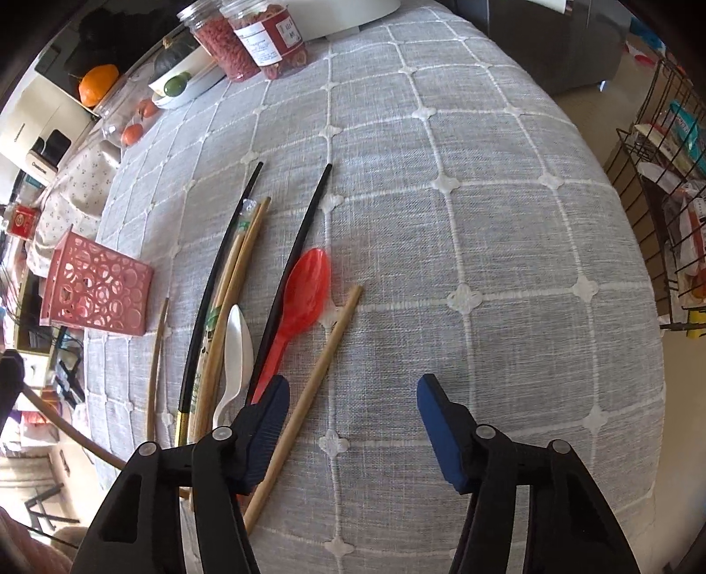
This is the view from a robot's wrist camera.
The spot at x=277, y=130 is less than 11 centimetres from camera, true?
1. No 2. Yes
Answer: 1.
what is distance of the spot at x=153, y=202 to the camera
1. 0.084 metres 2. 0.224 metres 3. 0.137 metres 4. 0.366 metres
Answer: 2.
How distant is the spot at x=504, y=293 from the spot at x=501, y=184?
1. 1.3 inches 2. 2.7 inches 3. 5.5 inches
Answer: 2.
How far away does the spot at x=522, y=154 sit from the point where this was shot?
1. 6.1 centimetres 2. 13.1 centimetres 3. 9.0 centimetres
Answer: 2.
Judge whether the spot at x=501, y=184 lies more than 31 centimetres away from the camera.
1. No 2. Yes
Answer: 1.
